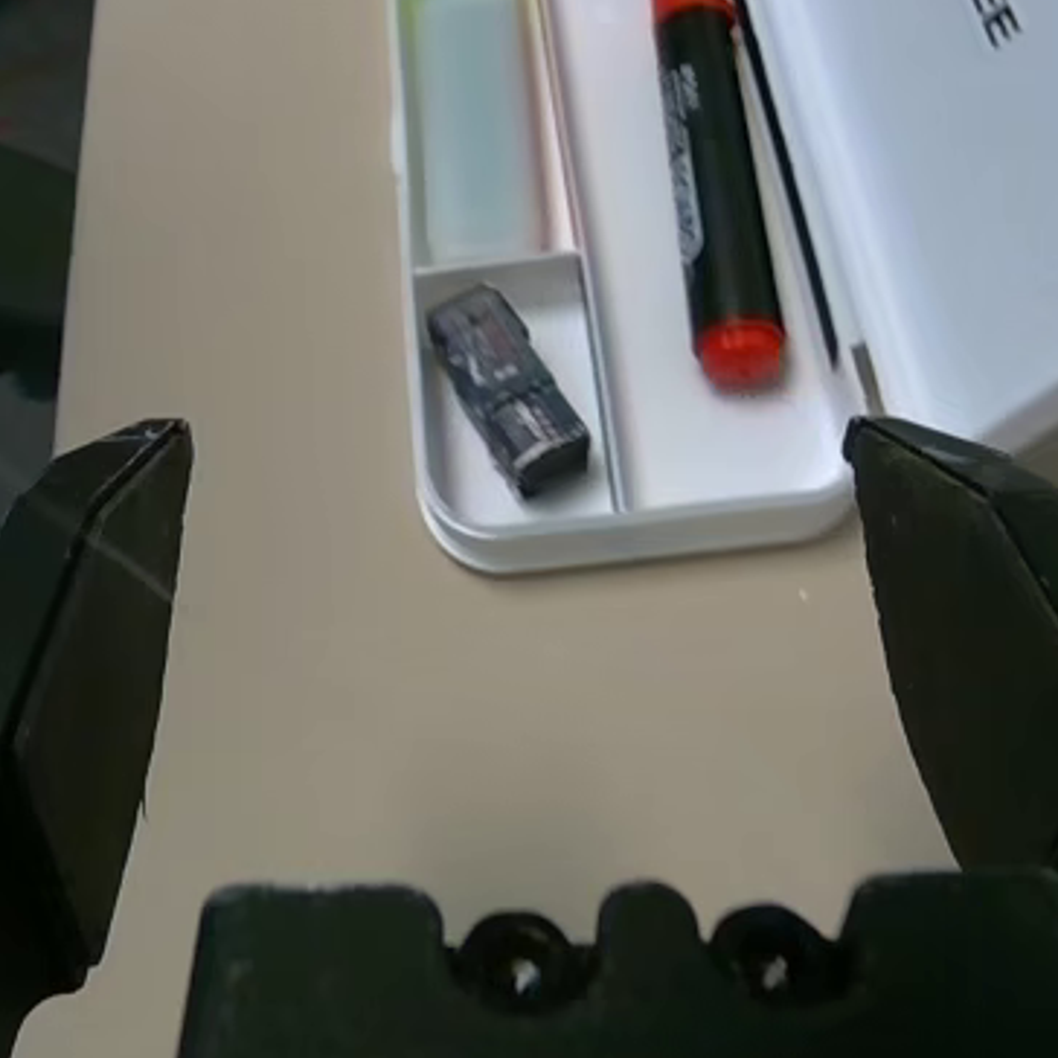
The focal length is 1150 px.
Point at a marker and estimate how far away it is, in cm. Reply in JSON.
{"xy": [733, 306], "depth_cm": 22.1}
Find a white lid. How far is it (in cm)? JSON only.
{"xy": [1039, 204], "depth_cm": 18.5}
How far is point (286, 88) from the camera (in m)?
0.286
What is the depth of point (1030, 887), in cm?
6.3
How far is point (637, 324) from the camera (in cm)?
23.7
